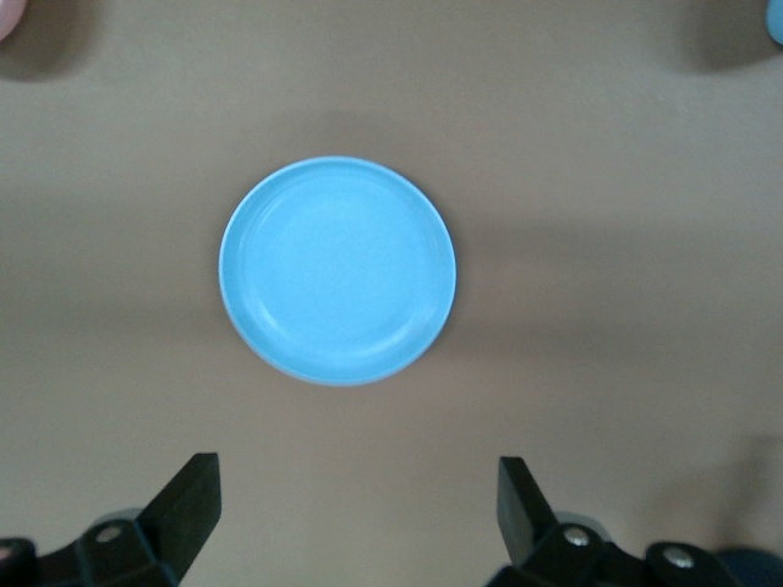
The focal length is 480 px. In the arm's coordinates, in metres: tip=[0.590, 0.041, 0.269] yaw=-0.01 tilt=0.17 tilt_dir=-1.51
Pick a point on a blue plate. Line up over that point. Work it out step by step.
Blue plate: pixel (338, 269)
Spot straight below the gripper: (375, 277)
Error right in the picture ≈ -0.033 m
Error up in the picture ≈ 0.007 m
Picture right, in the arm's axes = (cos(yaw), sin(yaw)) = (cos(-0.01), sin(-0.01)) = (1.000, -0.010)
Picture up, in the arm's axes = (-sin(yaw), cos(yaw)) = (0.010, 1.000)
Move = error right × picture right + error up × picture up = -0.033 × (1.000, -0.010) + 0.007 × (0.010, 1.000) = (-0.033, 0.007) m
New position = tip + move = (0.590, 0.041) + (-0.033, 0.007) = (0.557, 0.048) m
Length of the move = √((-0.033)² + 0.007²) = 0.034 m
Lined up before moving (within 0.02 m)? 0.034 ≥ 0.02, so no
